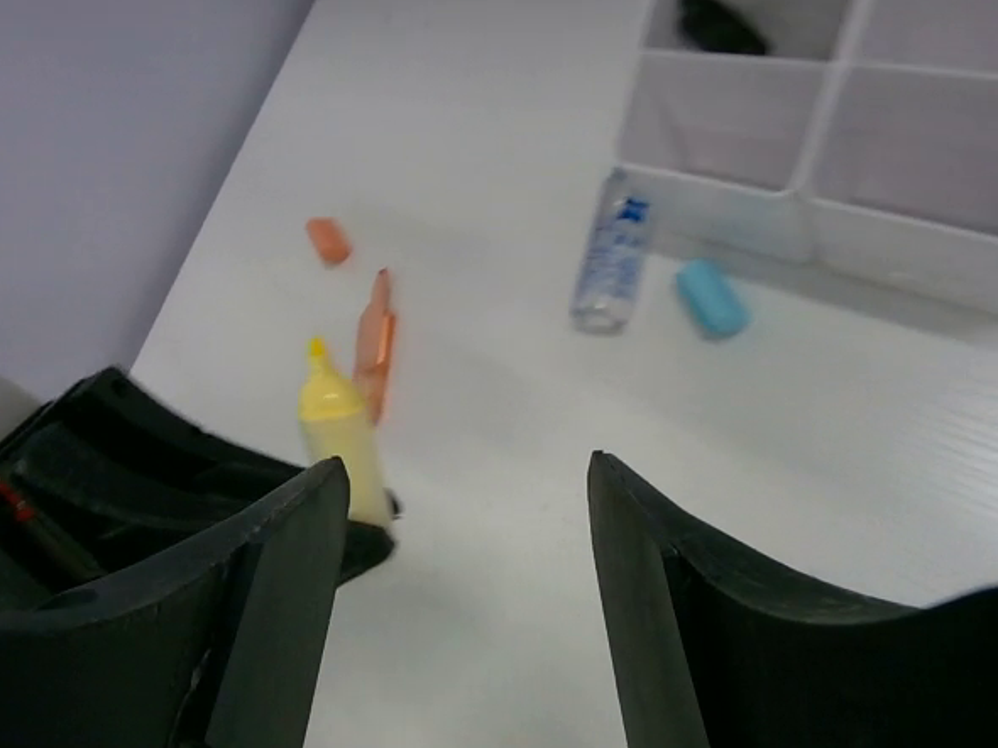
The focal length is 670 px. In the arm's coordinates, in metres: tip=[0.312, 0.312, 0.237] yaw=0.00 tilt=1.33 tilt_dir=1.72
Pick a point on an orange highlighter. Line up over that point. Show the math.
Orange highlighter: at (376, 332)
Where the gripper would land: (720, 574)
Error right in the picture ~ -0.205 m
Error up in the picture ~ 0.178 m
Picture right, in the arm's axes = (cos(yaw), sin(yaw)) = (cos(0.00), sin(0.00)) = (1.000, 0.000)
Picture up, in the arm's axes = (-sin(yaw), cos(yaw)) = (0.000, 1.000)
Move = error right * picture right + error up * picture up = -0.205 * (1.000, 0.000) + 0.178 * (0.000, 1.000) = (-0.205, 0.178) m
Goal = tip + move = (0.312, 0.312) + (-0.205, 0.178) = (0.107, 0.490) m
Distance to move = sqrt((-0.205)**2 + 0.178**2) = 0.271 m
Already lined up (within 0.02 m)? 0.271 >= 0.02, so no
